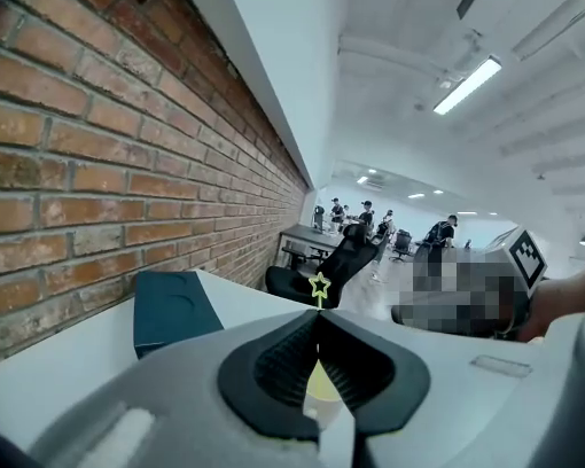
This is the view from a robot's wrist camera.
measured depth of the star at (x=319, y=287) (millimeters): 309
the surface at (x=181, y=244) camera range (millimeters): 512
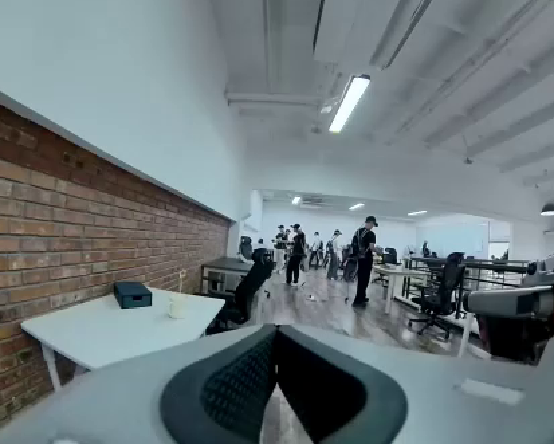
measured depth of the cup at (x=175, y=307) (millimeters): 781
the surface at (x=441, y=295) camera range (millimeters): 2168
